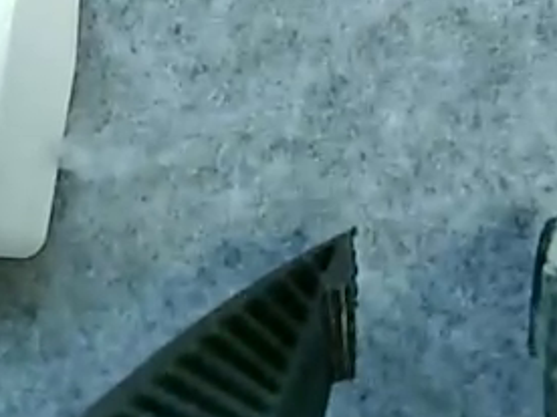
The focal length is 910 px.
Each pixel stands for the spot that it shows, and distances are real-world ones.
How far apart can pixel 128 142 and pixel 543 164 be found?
84 millimetres

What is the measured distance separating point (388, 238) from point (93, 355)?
0.200 ft

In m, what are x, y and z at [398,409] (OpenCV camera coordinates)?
(0.020, 0.034, 0.156)

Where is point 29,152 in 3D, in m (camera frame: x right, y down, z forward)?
(-0.048, -0.011, 0.187)

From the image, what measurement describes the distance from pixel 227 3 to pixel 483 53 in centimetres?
5.6

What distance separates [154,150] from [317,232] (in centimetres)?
4.0

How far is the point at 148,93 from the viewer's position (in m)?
0.190

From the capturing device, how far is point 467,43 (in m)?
0.165

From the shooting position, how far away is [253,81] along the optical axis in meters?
0.181

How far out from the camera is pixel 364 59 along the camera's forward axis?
0.567ft

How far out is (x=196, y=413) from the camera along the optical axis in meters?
0.101

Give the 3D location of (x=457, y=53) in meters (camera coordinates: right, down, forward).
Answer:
(0.033, -0.029, 0.166)

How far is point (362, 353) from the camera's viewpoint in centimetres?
16.0

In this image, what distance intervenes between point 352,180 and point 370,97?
0.054 feet

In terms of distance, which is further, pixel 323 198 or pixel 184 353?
pixel 323 198

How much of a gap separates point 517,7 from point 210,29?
6.3cm

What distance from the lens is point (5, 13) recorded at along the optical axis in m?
0.183

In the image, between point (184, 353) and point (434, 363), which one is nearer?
point (184, 353)

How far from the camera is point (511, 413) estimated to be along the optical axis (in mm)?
149

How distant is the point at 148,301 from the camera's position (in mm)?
180
